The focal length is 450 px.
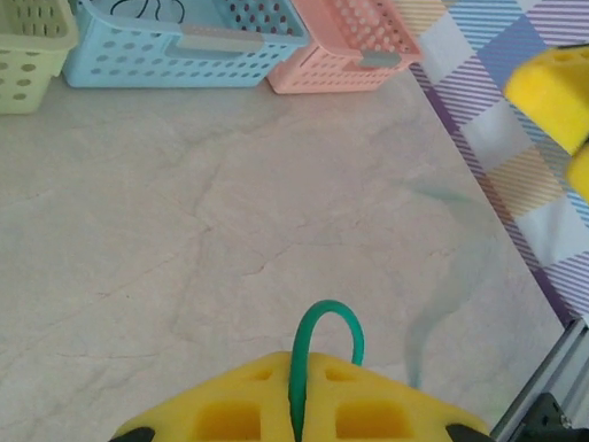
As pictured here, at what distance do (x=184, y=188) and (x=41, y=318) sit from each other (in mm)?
142

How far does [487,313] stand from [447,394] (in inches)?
5.62

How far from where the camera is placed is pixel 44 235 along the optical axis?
284mm

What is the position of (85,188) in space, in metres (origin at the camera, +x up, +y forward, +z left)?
(0.023, 0.314, 0.146)

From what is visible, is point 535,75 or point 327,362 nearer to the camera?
point 327,362

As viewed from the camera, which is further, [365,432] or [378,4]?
[378,4]

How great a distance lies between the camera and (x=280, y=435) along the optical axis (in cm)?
6.2

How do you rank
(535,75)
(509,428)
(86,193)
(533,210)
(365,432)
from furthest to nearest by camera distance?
1. (533,210)
2. (509,428)
3. (86,193)
4. (535,75)
5. (365,432)

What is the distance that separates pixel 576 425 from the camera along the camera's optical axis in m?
0.548

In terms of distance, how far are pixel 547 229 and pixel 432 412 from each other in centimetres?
73.5

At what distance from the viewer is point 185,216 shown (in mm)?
353

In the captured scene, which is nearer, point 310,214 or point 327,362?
point 327,362

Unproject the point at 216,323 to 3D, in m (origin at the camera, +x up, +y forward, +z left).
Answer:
(-0.074, 0.329, 0.057)

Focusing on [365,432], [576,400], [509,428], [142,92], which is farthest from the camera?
[576,400]

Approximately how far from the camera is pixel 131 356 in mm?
285

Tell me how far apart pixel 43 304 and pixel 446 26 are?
72.8cm

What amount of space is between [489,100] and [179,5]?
0.510m

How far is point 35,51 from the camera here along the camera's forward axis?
9.53 inches

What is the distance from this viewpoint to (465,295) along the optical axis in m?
0.532

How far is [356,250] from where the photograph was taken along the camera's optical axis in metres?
0.453

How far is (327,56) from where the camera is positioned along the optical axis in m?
0.442

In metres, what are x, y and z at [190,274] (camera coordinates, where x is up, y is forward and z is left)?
(-0.039, 0.333, 0.077)

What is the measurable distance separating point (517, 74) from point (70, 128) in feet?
0.965
